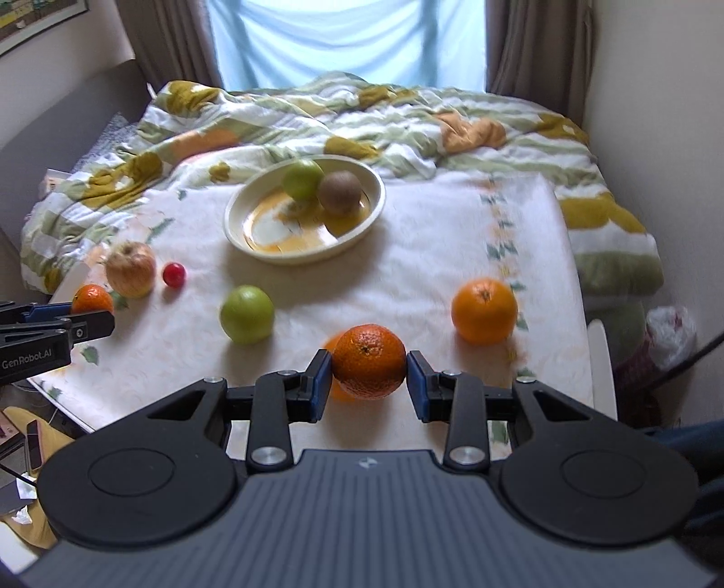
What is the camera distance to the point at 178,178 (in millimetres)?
826

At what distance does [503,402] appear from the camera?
0.281 ft

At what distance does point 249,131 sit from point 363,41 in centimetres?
75.9

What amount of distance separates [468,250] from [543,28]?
4.016 feet

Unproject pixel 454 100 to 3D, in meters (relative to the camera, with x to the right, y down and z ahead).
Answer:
(0.313, -0.626, 1.043)

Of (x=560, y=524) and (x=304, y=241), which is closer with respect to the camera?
(x=560, y=524)

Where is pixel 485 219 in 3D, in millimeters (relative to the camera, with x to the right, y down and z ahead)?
(142, -70, 379)

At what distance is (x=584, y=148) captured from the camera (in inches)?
30.43

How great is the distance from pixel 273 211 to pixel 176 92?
3.340 ft

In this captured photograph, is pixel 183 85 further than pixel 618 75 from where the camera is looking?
Yes

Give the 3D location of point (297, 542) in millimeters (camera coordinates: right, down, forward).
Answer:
(-10, 38, 36)

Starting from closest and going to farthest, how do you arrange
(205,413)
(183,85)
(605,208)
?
(205,413) < (605,208) < (183,85)

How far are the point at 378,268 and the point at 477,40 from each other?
1.389 m

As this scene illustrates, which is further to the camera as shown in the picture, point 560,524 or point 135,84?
point 135,84

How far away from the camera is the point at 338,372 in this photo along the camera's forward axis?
13.2 centimetres

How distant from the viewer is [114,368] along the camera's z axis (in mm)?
282

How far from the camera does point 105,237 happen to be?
29.36 inches

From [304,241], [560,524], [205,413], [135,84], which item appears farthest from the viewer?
[135,84]

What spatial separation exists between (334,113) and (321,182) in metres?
0.789

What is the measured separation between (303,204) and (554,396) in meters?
0.383

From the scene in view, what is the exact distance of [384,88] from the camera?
1.119 m

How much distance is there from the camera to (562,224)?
346 millimetres

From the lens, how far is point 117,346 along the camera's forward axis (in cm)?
30.1
